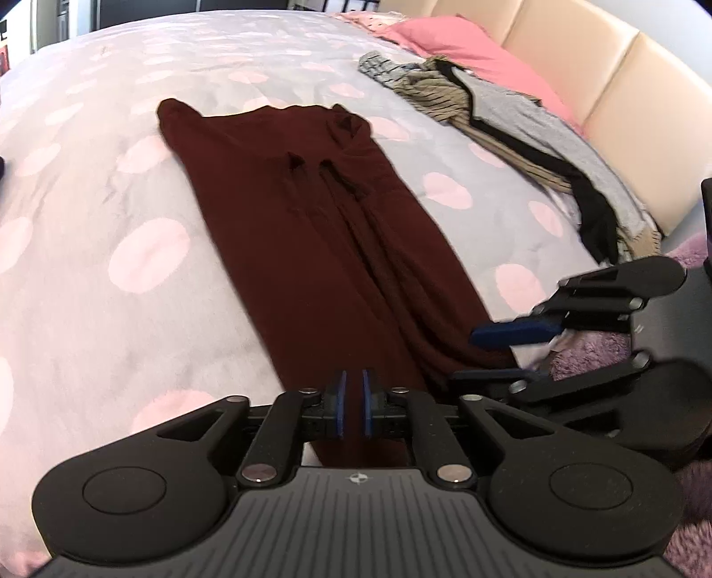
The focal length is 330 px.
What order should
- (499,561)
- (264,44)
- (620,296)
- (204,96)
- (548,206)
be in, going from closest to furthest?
(499,561)
(620,296)
(204,96)
(548,206)
(264,44)

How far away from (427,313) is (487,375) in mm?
76

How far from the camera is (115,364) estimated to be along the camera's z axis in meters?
0.168

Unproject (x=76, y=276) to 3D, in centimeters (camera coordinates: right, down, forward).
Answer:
(-21.9, -1.6, 18.8)

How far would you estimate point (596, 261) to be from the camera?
409mm

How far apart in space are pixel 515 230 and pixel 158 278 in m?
0.382

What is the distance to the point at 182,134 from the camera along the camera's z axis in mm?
277

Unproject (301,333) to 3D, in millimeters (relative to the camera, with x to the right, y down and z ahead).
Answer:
(-36, 23, 206)

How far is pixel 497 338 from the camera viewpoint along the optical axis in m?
0.192

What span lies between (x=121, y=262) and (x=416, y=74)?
1.995 feet

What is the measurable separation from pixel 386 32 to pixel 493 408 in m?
1.371

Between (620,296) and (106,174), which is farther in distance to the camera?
(106,174)

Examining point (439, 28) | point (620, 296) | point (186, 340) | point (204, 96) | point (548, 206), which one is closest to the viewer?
point (620, 296)

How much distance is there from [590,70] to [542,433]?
1266 mm

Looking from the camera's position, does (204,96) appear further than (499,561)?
Yes

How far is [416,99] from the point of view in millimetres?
536

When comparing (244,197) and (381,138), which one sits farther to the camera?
(381,138)

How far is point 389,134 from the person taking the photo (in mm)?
428

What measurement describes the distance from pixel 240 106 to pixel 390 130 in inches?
8.51

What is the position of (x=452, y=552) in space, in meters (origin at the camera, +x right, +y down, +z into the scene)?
(0.014, 0.039, 0.039)

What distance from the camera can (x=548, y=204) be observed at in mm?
452

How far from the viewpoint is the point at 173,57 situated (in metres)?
0.487

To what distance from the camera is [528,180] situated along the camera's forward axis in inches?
18.86
